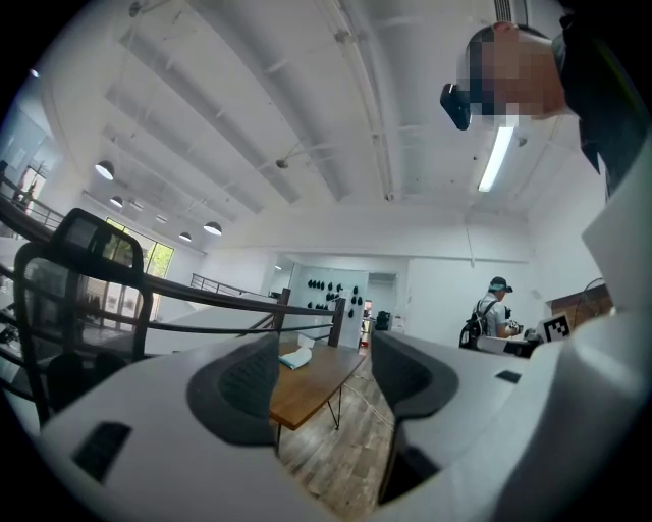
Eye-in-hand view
Query: Can you tell me whether the pouch near column 296, row 357 or the surface at column 248, row 268 is closer to the camera?
Result: the pouch near column 296, row 357
Query: Can you tell me whether the surface at column 234, row 268 or the surface at column 468, row 277 is closer to the camera?
Result: the surface at column 468, row 277
Query: Can you tell me whether the surface at column 328, row 204 or the surface at column 336, row 168 is closer to the camera?
Result: the surface at column 336, row 168
Query: Can you tell me whether the surface at column 230, row 281 or the surface at column 333, row 241 is closer to the camera?
Result: the surface at column 333, row 241
Query: how far the surface at column 230, row 281 from the pouch near column 296, row 357
Measure in feet.
Result: approx. 15.7 feet
Query: Between the surface at column 234, row 268 and the surface at column 333, row 241, what's the distance in feet?
Result: approx. 11.7 feet
